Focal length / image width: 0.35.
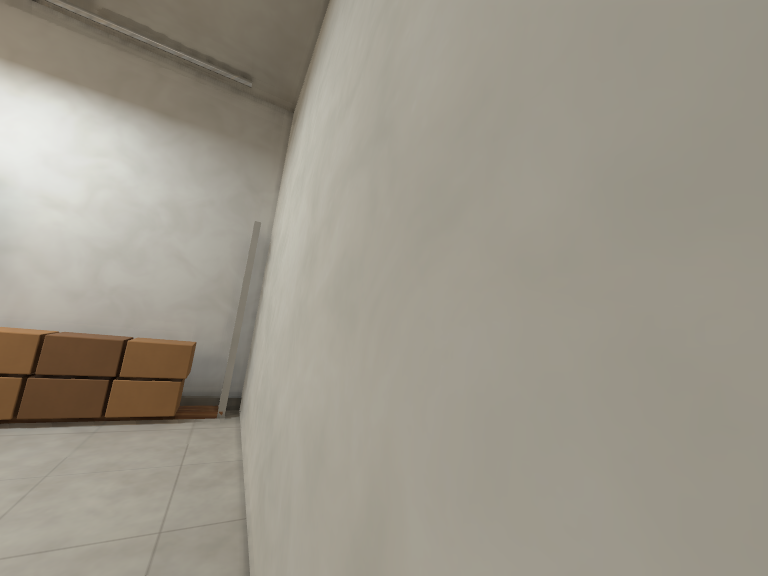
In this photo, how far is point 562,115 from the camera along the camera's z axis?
272mm

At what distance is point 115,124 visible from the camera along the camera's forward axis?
2627 mm

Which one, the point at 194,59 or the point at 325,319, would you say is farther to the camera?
the point at 194,59

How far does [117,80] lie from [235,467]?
345.2 centimetres

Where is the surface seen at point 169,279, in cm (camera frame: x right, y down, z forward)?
(-201.9, -8.0, 275.3)

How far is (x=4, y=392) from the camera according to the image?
196.9 cm

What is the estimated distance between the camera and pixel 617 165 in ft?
0.732

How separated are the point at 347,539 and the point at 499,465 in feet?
1.271

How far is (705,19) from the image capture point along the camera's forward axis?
7.53 inches

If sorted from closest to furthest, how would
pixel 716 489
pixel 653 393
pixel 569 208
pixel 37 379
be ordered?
pixel 716 489
pixel 653 393
pixel 569 208
pixel 37 379

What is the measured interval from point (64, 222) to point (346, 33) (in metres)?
2.808

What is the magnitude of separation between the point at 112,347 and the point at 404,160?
278.5cm

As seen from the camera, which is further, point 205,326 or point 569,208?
point 205,326

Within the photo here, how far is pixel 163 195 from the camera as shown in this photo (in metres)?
2.764

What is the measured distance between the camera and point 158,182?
108.30 inches

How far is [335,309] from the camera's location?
76.8 centimetres

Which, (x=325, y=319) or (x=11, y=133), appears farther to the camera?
(x=11, y=133)

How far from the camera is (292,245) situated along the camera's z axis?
64.97 inches

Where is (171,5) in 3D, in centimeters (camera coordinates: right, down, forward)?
(-167.6, -222.8, 230.7)

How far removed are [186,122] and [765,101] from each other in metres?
3.788

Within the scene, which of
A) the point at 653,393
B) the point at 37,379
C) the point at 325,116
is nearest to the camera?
the point at 653,393

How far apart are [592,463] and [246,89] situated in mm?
3983

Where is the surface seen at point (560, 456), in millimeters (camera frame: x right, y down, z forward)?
(135, 129, 223)
